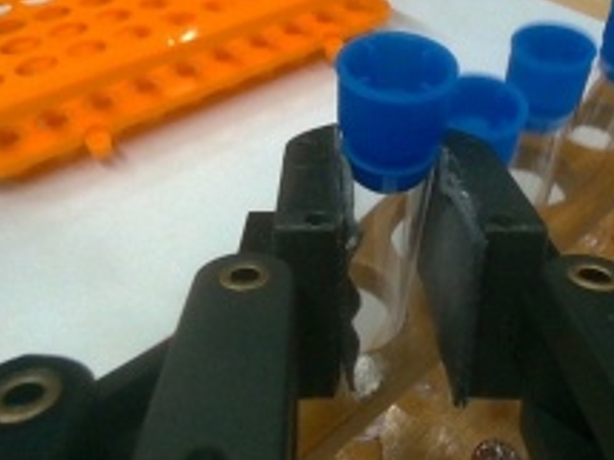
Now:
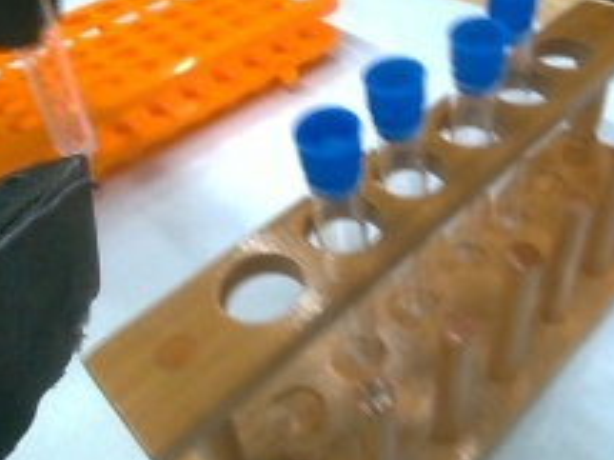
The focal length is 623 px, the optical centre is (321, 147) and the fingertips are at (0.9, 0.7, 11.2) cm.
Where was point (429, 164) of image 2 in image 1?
[558, 167]
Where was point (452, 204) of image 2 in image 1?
[588, 214]
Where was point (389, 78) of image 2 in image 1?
[550, 47]
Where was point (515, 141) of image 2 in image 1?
out of view
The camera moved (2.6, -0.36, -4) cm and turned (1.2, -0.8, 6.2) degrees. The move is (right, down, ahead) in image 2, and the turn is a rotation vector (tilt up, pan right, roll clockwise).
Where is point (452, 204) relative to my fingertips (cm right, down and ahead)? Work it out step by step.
In image 1: (588, 214)
Lens distortion: small
Corrected for the turn = (588, 214) rotated by (-1.2, 0.8, -6.2) degrees = (605, 198)
Parallax in x = 605 - 452 = 153 px
Pixels from centre = 605 - 321 = 284 px
Depth = (focal length * move right - pixels from centre * move ahead) / parallax = (623 * 2.6 - 284 * (-4)) / 153 = (1619.8 - (-1136)) / 153 = 2755.8 / 153 = 18.0 cm
Right of the camera = (x - centre x) * depth / focal length = (452 - 321) * 18.0 / 623 = 3.8 cm
Down from the camera = (y - centre y) * depth / focal length = (204 - 147) * 18.0 / 623 = 1.6 cm
Offset = (right, down, depth) - fingertips = (3.8, 1.6, 18.0) - (0.9, 0.7, 11.2) = (2.9, 0.9, 6.8) cm
Is that point where the fingertips would close? no
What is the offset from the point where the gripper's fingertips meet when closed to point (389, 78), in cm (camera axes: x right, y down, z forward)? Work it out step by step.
In image 1: (550, 47)
Lens distortion: small
Corrected for the turn = (550, 47) rotated by (-1.2, 0.8, -6.2) degrees = (548, 35)
Parallax in x = 548 - 389 = 159 px
Pixels from centre = 548 - 321 = 227 px
Depth = (focal length * move right - pixels from centre * move ahead) / parallax = (623 * 2.6 - 227 * (-4)) / 159 = (1619.8 - (-908)) / 159 = 2527.8 / 159 = 15.9 cm
Right of the camera = (x - centre x) * depth / focal length = (389 - 321) * 15.9 / 623 = 1.7 cm
Down from the camera = (y - centre y) * depth / focal length = (78 - 147) * 15.9 / 623 = -1.8 cm
Offset = (right, down, depth) - fingertips = (1.7, -1.8, 15.9) - (0.9, 0.7, 11.2) = (0.8, -2.5, 4.7) cm
Is that point where the fingertips would close? no
